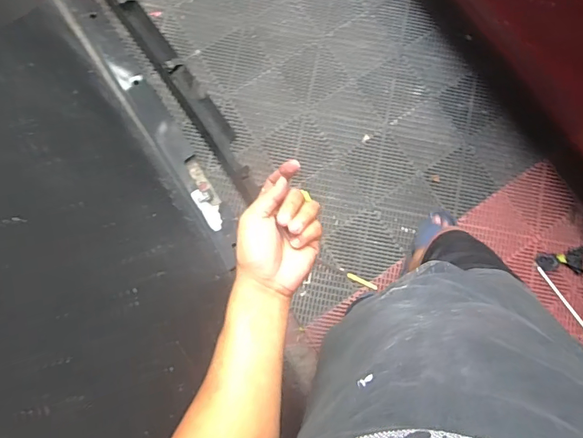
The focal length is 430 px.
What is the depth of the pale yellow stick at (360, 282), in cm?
140.1
